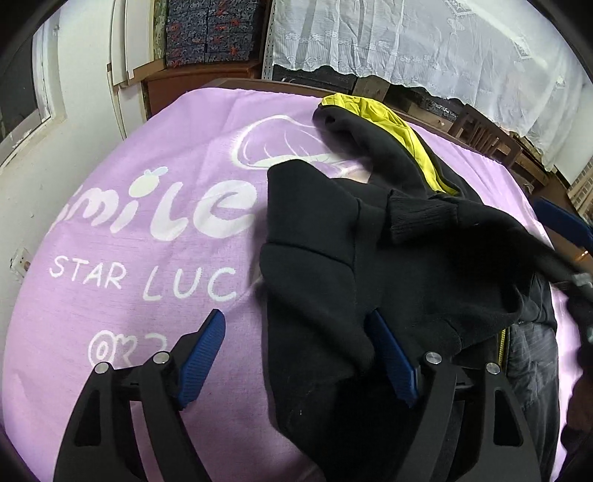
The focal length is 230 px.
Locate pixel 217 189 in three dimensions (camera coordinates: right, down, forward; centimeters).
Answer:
(-6.7, -5.4, 17.8)

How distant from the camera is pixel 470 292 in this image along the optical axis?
0.362 feet

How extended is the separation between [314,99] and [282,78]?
759 mm

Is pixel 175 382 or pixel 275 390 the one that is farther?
pixel 275 390

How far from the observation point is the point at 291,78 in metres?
0.855

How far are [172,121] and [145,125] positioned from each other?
0.044m

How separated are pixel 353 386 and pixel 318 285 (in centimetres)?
5.1

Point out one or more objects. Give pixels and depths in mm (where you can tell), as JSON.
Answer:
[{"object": "white lace cloth", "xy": [426, 40]}, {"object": "wooden cabinet", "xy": [193, 77], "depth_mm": 764}, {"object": "black hoodie", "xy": [370, 267], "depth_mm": 126}, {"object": "yellow-lined hood", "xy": [400, 136], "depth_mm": 225}, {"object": "wooden chair", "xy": [486, 134]}, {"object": "purple cloth", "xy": [148, 222], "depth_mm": 150}]

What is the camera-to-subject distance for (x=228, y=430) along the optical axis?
0.283ft

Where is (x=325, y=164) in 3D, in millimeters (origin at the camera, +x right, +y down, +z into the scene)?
(28, -89, 218)

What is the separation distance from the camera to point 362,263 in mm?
125

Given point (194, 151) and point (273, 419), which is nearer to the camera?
point (273, 419)

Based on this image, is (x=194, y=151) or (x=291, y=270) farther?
(x=194, y=151)

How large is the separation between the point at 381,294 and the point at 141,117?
55.17 inches

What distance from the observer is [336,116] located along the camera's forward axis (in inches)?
9.13

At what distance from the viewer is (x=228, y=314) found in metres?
0.127

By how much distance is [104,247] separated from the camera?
135mm

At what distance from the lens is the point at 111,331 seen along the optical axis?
0.353ft
